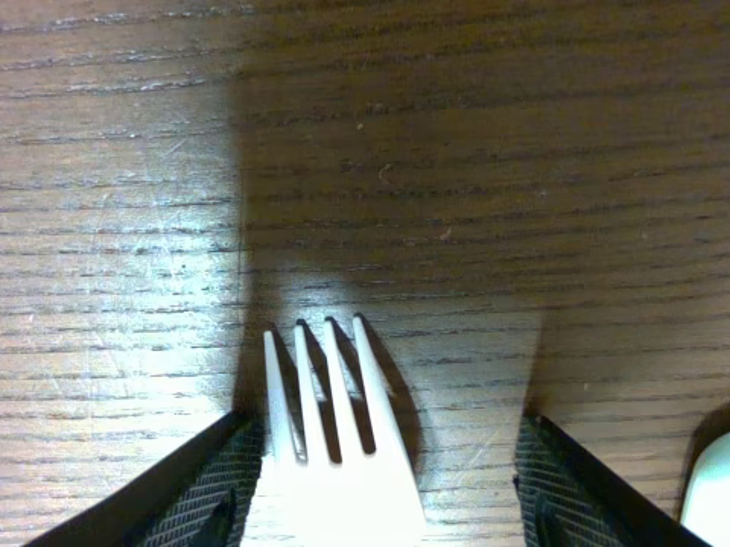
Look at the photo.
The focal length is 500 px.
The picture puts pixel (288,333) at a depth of 87 millimeters.
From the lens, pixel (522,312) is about 83 millimeters away.
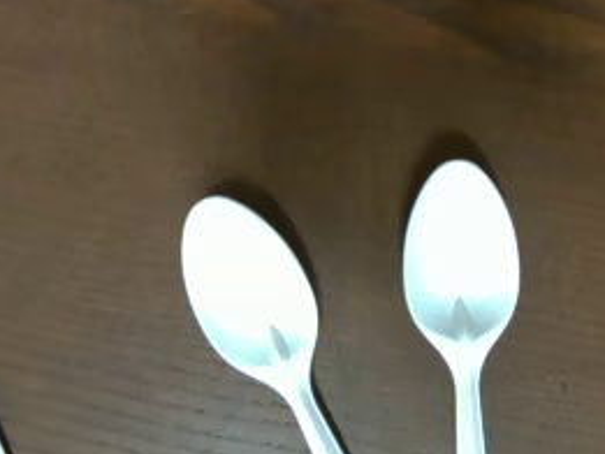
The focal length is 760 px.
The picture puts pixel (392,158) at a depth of 253 millimeters.
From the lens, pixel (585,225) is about 248 millimeters away.
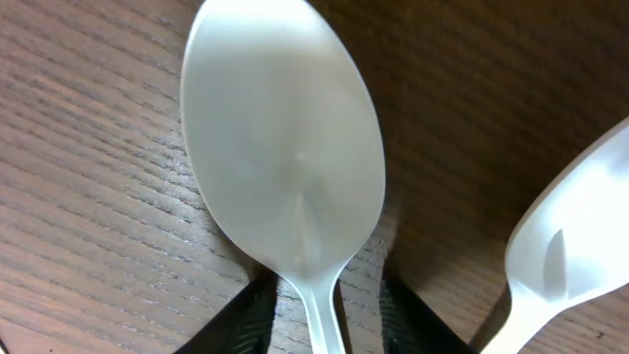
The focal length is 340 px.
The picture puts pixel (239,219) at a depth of 73 millimeters.
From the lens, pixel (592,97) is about 71 millimeters away.
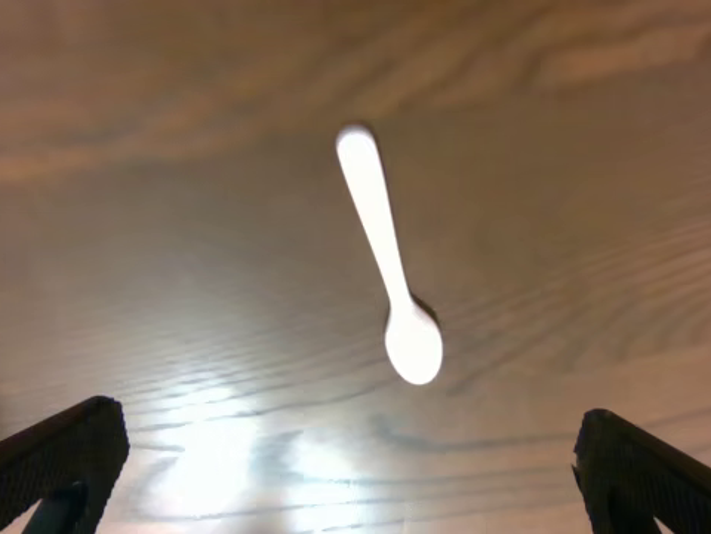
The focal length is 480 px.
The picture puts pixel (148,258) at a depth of 276 millimeters.
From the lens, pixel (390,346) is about 296 millimeters away.
